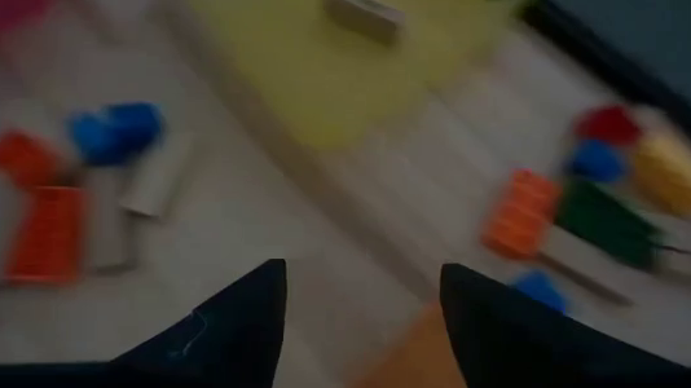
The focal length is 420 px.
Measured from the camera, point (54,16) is 14.5 in away.
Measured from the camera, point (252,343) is 2.9 in away.
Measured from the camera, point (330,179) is 12.9 in away.
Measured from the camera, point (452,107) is 14.3 in away.
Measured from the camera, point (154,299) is 11.0 in away.
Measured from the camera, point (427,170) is 13.3 in away.
